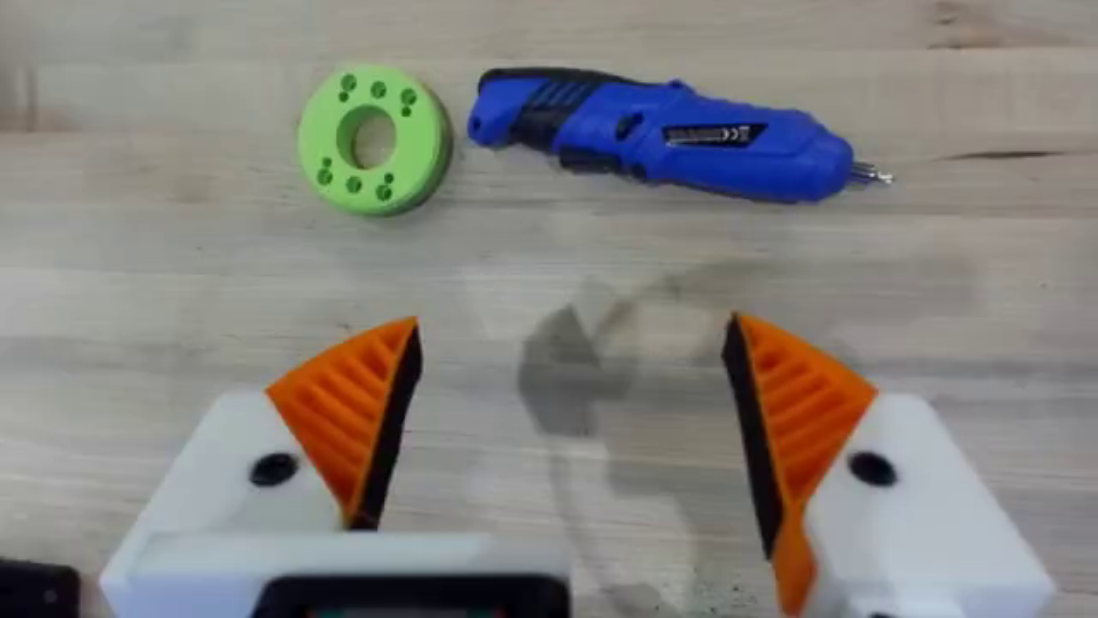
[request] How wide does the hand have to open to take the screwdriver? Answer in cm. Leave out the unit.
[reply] 4.9
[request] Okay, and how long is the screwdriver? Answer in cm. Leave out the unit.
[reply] 21.9
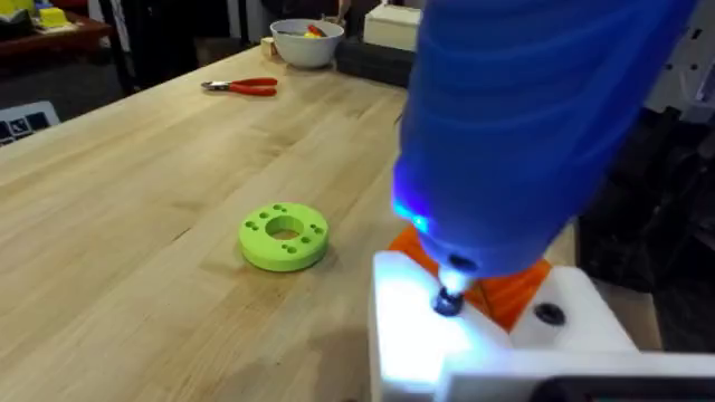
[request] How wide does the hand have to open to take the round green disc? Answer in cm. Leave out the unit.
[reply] 8.4
